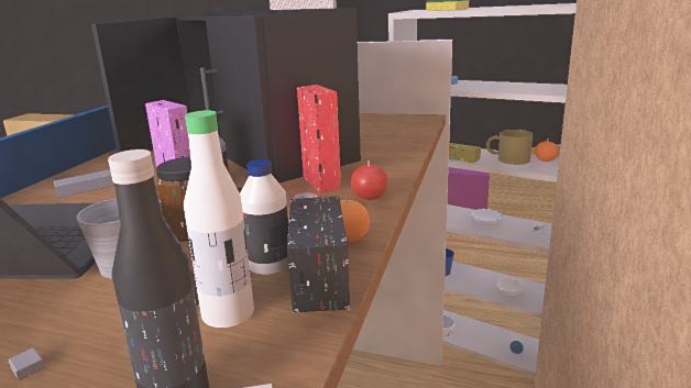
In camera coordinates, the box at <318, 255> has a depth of 53.6 centimetres.
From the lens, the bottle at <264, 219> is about 61.0 centimetres away.
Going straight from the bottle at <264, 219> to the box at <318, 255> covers 10.9 centimetres.
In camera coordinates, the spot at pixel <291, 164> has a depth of 94.8 centimetres.
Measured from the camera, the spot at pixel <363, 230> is 69.3 centimetres away.
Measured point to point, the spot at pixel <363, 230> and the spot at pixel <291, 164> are 30.6 centimetres apart.
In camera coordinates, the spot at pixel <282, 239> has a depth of 63.3 centimetres.
